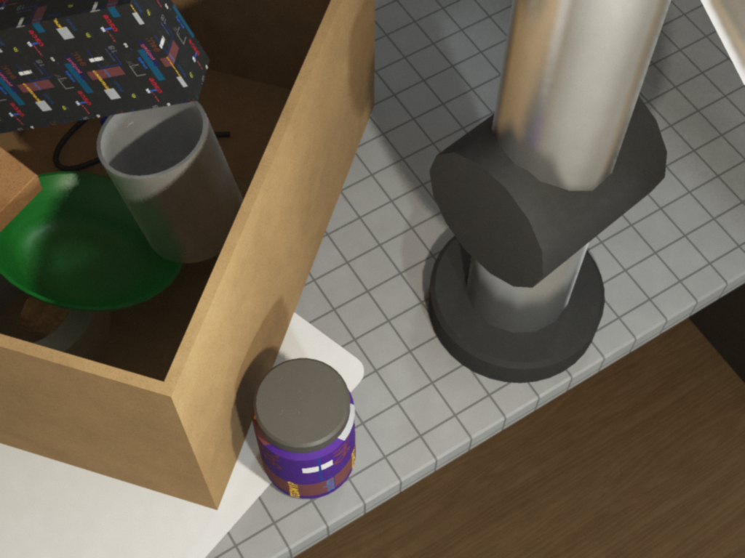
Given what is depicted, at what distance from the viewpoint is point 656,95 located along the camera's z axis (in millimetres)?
1005

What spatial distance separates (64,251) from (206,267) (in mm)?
119

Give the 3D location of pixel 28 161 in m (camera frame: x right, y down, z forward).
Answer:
(-0.307, -0.105, 0.960)

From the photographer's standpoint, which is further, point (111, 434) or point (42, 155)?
point (42, 155)

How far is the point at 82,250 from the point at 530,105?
0.409m

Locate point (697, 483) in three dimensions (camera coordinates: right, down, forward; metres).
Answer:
(0.527, 0.332, 1.750)

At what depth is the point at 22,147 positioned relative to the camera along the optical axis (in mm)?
968

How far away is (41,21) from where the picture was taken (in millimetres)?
720

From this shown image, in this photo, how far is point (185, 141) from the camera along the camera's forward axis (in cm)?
84.0

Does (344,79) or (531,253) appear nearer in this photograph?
(531,253)

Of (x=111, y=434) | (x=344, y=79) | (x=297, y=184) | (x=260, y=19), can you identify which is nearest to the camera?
(x=111, y=434)

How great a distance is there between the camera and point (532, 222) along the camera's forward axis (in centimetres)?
66.1

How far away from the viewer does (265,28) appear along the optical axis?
36.87 inches

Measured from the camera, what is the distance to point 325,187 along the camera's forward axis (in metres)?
0.881

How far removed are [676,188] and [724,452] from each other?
3.122 feet

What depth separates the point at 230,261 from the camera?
0.663 m

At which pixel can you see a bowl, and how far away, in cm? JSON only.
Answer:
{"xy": [81, 248], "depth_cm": 85.9}

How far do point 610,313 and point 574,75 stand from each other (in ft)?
1.172
